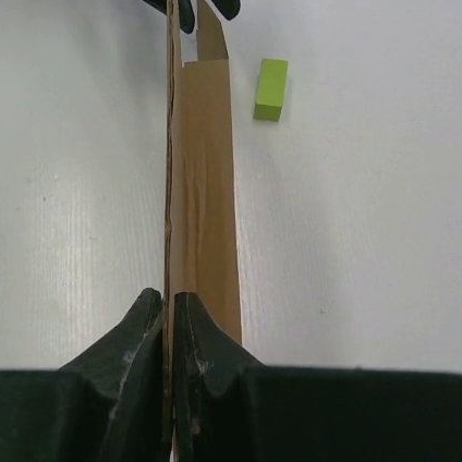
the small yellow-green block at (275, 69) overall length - 5.5cm
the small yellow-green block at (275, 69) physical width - 2.5cm
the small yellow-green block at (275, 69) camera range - 39.4cm
